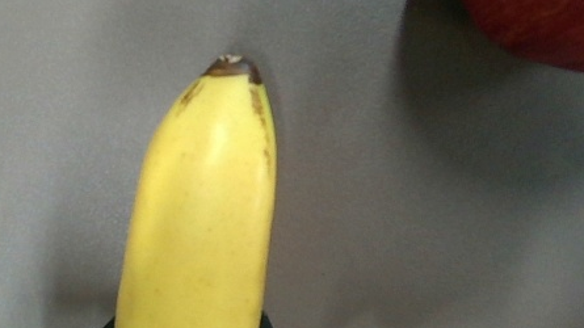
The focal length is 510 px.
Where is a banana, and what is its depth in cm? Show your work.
Location: (188, 308)
Edge pixels: (125, 257), (265, 273)
Apparent size = √((265 − 125)² + (273 − 257)²) = 141 px
Physical size ≈ 3.6 cm
Depth = focal length × physical size / apparent size = 510 × 3.6 / 141 = 13.0 cm
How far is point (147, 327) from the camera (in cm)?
12.4
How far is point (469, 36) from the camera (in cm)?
14.7
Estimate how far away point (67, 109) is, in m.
0.16
